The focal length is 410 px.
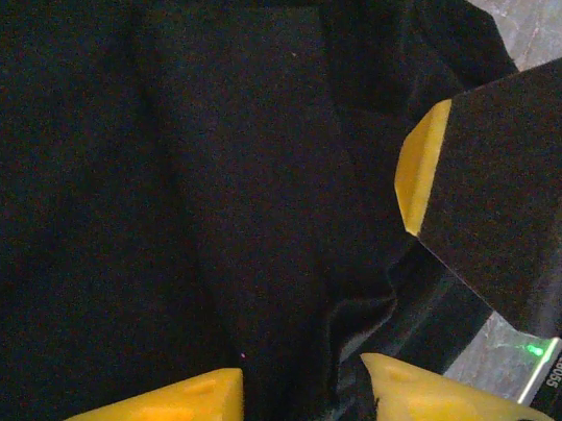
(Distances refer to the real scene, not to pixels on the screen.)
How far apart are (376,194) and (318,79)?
0.159 feet

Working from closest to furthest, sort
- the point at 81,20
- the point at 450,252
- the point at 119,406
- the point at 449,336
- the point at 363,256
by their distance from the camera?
the point at 119,406 < the point at 450,252 < the point at 81,20 < the point at 363,256 < the point at 449,336

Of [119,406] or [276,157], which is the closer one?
[119,406]

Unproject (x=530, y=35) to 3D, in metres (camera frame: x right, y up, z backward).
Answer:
(0.132, 0.093, -0.215)

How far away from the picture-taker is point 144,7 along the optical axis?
0.127 m

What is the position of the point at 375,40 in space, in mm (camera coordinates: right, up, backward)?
(37, 65, -158)

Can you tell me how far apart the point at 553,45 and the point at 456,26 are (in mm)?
83

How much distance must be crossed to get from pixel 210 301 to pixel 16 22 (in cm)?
9.8

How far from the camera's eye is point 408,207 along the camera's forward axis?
0.360ft

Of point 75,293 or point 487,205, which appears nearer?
point 487,205

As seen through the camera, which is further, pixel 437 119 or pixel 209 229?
pixel 209 229

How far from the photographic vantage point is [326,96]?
15.1cm

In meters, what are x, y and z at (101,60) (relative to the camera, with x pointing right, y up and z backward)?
(-0.053, 0.044, -0.123)

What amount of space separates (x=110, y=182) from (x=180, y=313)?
4.7 centimetres

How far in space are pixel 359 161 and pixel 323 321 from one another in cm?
6.2

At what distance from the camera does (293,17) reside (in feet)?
0.482

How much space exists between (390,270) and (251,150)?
7.4 centimetres

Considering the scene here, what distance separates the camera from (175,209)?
0.440ft

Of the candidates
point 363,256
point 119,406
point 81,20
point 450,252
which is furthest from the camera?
point 363,256

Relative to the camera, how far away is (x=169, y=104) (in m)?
0.126

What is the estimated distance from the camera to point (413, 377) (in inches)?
3.03

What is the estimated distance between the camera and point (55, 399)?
12.1 centimetres

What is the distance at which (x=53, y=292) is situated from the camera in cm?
12.0
